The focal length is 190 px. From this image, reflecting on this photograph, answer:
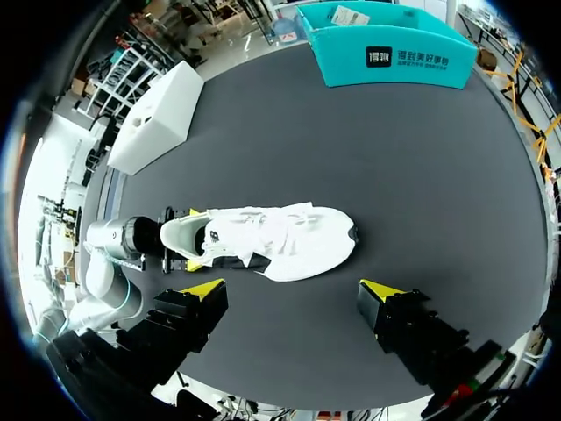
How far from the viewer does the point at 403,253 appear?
0.24 meters

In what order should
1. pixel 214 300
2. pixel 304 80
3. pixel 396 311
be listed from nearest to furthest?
pixel 396 311 → pixel 214 300 → pixel 304 80

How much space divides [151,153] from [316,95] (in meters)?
0.53

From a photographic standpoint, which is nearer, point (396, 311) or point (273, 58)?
point (396, 311)

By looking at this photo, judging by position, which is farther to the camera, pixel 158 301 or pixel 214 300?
pixel 214 300

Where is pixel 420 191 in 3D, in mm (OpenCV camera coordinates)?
(210, -40, 250)

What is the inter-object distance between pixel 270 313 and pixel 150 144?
0.56 meters

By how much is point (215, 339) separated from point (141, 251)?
23.4 centimetres

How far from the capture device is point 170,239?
0.24 m

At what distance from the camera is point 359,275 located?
0.839ft

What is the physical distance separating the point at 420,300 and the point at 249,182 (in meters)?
0.33

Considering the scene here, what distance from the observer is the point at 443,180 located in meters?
0.24

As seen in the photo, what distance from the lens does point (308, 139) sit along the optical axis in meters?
0.33

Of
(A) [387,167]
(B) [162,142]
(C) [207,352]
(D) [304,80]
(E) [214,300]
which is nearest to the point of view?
(E) [214,300]

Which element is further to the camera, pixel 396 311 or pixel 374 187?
pixel 374 187

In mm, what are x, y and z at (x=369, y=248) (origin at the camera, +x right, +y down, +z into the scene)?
(116, 50, 260)

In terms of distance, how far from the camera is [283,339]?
0.27 meters

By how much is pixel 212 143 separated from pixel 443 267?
546mm

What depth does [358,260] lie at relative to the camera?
0.857ft

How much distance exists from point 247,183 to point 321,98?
242mm

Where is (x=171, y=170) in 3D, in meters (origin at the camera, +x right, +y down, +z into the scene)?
(-0.349, -0.130, 0.434)

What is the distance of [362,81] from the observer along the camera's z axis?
307 mm

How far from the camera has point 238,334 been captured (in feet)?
0.95
